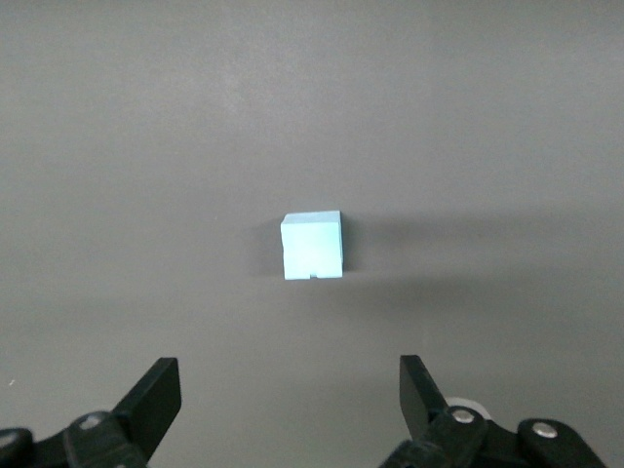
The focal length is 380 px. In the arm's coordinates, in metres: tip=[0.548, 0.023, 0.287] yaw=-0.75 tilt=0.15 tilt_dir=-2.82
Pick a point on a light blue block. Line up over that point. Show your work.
Light blue block: pixel (310, 234)
Going straight down, the gripper lands at: (320, 252)
Gap right in the picture: about -0.010 m
Gap up in the picture: about 0.018 m
Picture right, in the arm's axes = (cos(yaw), sin(yaw)) = (cos(-0.75), sin(-0.75)) = (0.732, -0.682)
Picture up, in the arm's axes = (-sin(yaw), cos(yaw)) = (0.682, 0.732)
Move = gap right * picture right + gap up * picture up = -0.010 * (0.732, -0.682) + 0.018 * (0.682, 0.732) = (0.005, 0.020) m
New position = tip + move = (0.548, 0.023) + (0.005, 0.020) = (0.553, 0.043) m
Length of the move = sqrt(0.005^2 + 0.020^2) = 0.021 m
Lined up before the move (within 0.02 m)? 0.021 >= 0.02, so no
